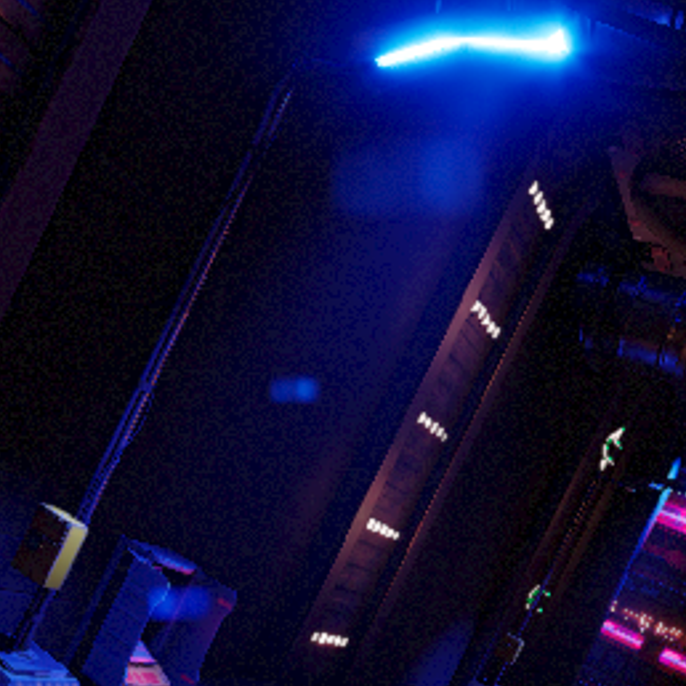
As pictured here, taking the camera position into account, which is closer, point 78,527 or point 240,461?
point 78,527

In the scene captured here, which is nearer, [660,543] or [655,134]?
[655,134]

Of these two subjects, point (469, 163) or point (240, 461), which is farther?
point (469, 163)

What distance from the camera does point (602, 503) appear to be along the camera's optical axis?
21.0m

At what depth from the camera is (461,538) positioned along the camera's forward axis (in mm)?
15430

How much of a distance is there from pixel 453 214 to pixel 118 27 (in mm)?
6180

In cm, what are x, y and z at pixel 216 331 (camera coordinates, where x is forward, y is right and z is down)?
(817, -124, -7)

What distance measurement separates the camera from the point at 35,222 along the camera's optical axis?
569 centimetres

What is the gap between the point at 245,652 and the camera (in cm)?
1042

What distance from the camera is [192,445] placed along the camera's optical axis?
8.35 metres

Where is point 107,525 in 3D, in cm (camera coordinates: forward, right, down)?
(763, -223, 173)

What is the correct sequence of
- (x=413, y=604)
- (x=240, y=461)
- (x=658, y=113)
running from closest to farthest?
(x=240, y=461) → (x=658, y=113) → (x=413, y=604)

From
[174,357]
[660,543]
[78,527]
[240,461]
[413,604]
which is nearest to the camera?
[78,527]

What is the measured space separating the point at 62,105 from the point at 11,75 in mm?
346

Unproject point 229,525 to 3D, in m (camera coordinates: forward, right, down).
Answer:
(9.29, -1.29, 2.08)

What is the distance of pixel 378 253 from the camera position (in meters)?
10.2

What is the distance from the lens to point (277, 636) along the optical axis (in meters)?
10.6

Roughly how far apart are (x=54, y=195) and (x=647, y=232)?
9287mm

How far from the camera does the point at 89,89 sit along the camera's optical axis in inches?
228

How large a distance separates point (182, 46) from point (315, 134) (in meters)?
1.95

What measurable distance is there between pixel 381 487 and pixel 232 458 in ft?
9.38

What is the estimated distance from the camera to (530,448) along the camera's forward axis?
16853 mm

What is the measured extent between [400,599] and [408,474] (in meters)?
3.01
